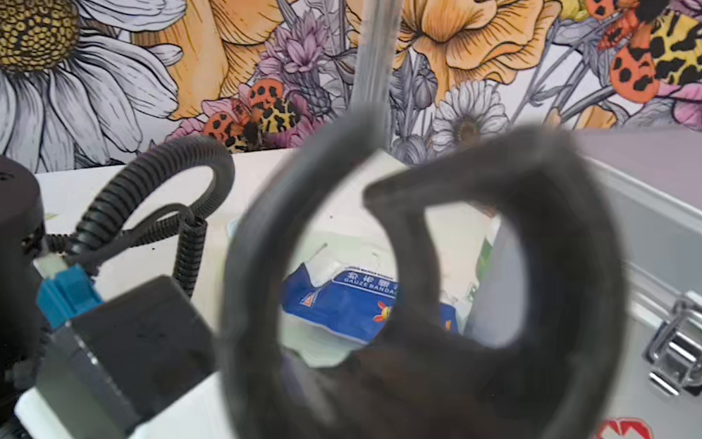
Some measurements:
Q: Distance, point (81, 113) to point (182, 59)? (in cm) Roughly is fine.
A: 14 cm
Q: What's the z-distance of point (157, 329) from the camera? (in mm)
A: 100 mm
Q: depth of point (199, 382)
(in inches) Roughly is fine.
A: 4 in
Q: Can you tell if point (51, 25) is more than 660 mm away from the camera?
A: no
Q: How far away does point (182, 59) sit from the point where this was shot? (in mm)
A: 618 mm
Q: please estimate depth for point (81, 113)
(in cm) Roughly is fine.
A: 57 cm
